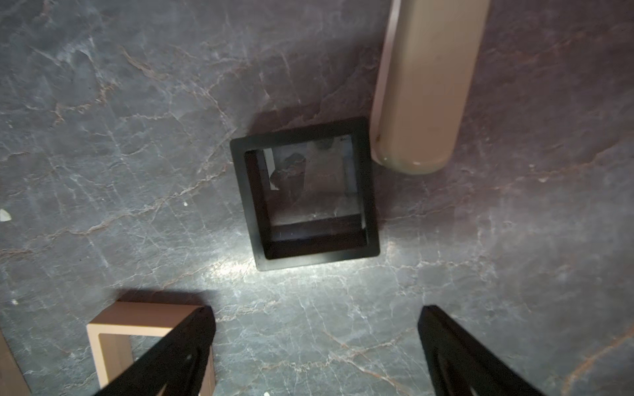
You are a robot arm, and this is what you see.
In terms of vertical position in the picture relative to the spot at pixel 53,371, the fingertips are further up.
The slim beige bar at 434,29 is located 115 mm from the end effector's fingertips.
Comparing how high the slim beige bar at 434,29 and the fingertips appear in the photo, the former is higher.
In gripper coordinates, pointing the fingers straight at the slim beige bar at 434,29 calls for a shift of 43 mm to the right and 102 mm up.
